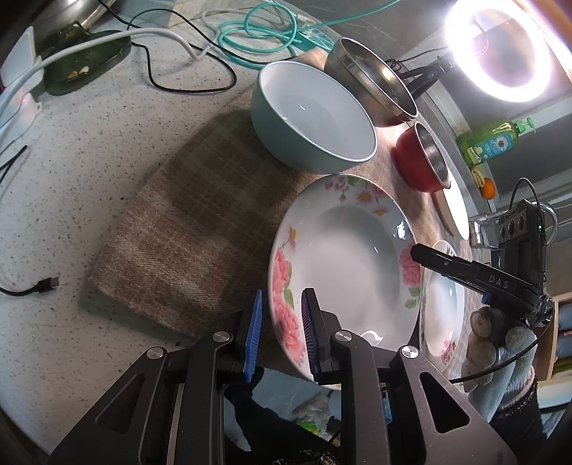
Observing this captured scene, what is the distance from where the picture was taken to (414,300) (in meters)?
0.197

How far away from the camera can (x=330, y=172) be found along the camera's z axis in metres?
0.149

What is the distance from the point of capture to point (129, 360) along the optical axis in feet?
0.385

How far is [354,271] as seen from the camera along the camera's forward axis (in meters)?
0.194

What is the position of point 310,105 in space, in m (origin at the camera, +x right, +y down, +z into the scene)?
(0.027, -0.122, 0.175)

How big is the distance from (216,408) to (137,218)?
4.84 inches

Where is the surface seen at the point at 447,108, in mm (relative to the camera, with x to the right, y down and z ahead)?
(500, -392, 433)

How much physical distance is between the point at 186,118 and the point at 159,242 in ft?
0.438

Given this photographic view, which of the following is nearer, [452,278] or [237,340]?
[237,340]

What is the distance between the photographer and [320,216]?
0.173 m

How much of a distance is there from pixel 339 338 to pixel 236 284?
91mm

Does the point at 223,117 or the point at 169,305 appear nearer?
the point at 169,305

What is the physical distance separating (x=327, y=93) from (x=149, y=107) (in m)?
0.177

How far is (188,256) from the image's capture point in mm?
137

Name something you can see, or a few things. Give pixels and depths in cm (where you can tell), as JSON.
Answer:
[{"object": "steel bowl", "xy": [371, 82], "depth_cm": 17.6}, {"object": "plain white plate", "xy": [456, 207], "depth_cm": 38.5}, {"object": "ring light", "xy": [501, 49]}, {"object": "rose-patterned deep plate", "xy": [343, 258], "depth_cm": 19.0}, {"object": "green dish", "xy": [85, 57]}, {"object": "plaid cloth", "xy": [186, 243], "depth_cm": 13.8}]

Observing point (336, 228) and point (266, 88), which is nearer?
point (266, 88)

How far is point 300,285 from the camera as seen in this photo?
6.24 inches

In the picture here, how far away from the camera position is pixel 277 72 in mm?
138
